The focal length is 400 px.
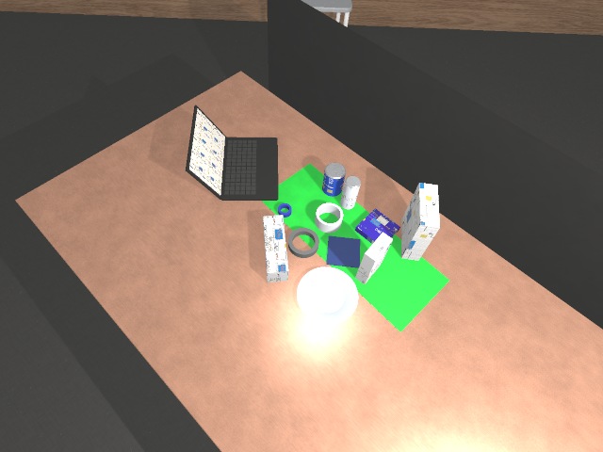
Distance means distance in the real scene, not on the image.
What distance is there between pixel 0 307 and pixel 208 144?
4.318 feet

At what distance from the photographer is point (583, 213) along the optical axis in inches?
49.94

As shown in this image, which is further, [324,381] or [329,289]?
[329,289]

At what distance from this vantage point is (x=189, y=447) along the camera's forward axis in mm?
1605

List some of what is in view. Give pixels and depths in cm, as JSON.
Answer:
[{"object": "can", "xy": [334, 179], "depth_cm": 139.1}, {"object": "tile", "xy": [343, 251], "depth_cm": 135.6}, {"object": "box", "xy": [376, 226], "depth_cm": 138.8}]

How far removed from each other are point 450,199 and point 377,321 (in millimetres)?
681

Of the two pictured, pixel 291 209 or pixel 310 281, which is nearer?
pixel 310 281

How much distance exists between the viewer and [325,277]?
4.256ft

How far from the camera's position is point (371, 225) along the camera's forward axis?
1389mm

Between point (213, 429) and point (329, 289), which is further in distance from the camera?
point (329, 289)

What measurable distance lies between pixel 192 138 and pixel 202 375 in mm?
758

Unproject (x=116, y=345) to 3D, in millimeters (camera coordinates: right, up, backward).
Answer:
(-826, -532, -1802)

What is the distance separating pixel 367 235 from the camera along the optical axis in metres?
1.367

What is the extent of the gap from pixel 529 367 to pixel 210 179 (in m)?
1.163

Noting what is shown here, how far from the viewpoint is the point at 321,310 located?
124.1cm

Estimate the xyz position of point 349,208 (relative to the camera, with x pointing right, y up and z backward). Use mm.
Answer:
(170, 62, -1442)

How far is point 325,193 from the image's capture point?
58.09 inches

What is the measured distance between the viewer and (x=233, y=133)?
63.89 inches
